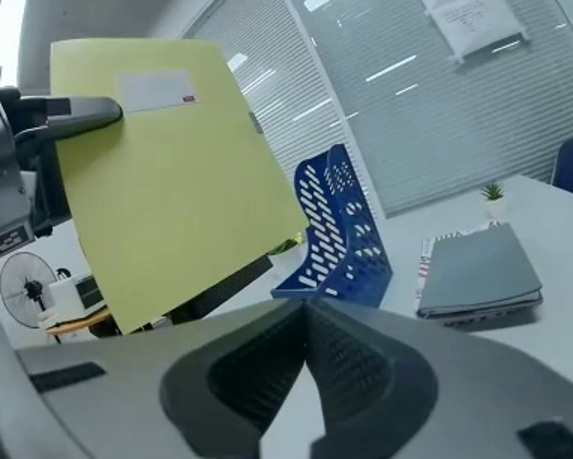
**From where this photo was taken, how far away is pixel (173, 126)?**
0.211 m

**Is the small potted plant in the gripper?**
No, it's on the table.

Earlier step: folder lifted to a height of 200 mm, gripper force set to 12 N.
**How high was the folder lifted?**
The folder was lifted to 200 mm.

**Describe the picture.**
A robot gripper holds up a yellow folder over a white table with a blue file holder, a stack of grey folders and a small potted plant, in an office with window blinds.

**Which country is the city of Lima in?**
Peru

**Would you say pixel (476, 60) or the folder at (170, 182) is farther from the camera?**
pixel (476, 60)

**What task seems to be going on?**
A robot seems to be putting a yellow folder into or taking it from a blue file holder on a desk.

